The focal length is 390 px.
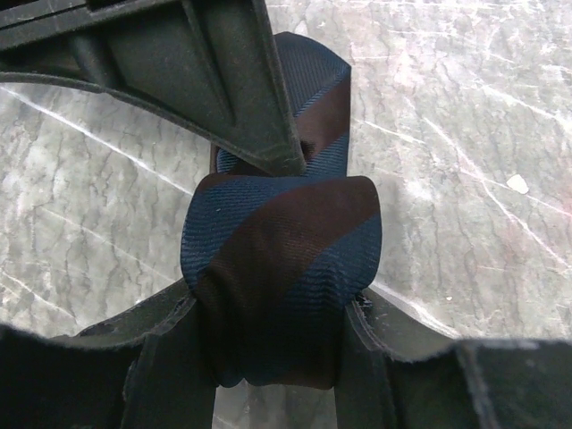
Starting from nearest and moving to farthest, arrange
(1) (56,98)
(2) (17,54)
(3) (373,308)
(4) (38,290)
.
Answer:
(3) (373,308) < (2) (17,54) < (4) (38,290) < (1) (56,98)

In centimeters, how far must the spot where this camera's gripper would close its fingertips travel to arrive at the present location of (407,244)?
6.3

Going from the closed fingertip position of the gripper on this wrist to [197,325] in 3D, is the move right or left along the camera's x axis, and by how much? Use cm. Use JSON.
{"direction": "left", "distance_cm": 1.8}

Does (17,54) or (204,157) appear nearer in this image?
(17,54)

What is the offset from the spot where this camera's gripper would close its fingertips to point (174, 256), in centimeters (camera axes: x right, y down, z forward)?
(-4.8, 0.0, 2.6)

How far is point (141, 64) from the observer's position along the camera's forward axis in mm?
134

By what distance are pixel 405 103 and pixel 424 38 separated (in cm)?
4.7

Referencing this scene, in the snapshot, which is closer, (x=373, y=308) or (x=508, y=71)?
(x=373, y=308)

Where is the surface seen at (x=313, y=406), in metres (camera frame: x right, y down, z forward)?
(0.011, 0.076, 0.152)

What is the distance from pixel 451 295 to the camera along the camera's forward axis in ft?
0.547

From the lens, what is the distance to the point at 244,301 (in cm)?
10.8

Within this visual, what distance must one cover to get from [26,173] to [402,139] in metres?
0.188

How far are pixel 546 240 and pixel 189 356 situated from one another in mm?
168

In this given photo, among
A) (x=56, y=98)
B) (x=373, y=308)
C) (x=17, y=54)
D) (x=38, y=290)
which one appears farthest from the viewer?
(x=56, y=98)

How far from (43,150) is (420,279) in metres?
0.194

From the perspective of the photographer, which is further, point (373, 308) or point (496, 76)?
point (496, 76)

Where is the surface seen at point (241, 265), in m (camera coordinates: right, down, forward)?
(-0.012, 0.014, 0.109)

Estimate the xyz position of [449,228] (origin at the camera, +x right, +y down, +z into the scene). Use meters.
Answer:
(0.076, 0.006, 0.178)

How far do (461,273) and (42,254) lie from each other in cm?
19.0

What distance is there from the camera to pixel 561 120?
19.8cm

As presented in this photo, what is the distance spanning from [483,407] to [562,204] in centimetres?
19.1

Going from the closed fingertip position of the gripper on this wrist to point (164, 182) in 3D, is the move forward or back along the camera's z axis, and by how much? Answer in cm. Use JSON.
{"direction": "forward", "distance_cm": 4.0}

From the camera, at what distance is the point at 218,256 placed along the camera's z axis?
0.363 feet

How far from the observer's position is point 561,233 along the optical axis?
17.6 centimetres

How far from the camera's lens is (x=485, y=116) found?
19.9 cm

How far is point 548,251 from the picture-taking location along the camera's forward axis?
0.173 meters

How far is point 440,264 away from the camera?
17.1 centimetres
